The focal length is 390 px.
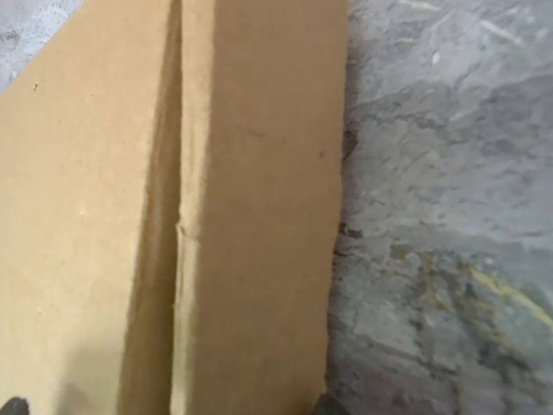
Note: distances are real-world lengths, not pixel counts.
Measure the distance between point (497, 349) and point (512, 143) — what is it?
0.137ft

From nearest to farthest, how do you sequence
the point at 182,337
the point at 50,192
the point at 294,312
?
the point at 182,337 → the point at 294,312 → the point at 50,192

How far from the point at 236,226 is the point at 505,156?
61 mm

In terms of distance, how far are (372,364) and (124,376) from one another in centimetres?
7.0

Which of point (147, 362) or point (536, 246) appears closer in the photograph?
point (147, 362)

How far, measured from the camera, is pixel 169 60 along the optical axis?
7.7cm

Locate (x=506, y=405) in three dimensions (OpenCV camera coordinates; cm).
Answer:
(4.6, 3.9, 10.0)

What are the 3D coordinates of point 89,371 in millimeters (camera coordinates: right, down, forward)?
(-43, 36, 82)

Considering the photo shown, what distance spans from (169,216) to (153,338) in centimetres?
2.4

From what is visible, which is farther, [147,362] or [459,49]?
[459,49]

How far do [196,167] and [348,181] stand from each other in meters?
0.060

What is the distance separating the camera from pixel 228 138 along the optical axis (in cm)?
8.0

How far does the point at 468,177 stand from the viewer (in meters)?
0.105

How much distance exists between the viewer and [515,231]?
3.93 inches

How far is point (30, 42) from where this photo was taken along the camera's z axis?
34.4 centimetres

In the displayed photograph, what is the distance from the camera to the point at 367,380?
118 mm

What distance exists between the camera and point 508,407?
10.0 centimetres

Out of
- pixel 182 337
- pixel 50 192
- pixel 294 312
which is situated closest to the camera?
pixel 182 337

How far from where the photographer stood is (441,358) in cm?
10.7

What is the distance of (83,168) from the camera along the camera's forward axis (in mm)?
100

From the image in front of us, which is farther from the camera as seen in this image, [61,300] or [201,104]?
[61,300]

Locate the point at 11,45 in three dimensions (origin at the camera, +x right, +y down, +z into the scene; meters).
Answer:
(-0.314, -0.183, 0.394)
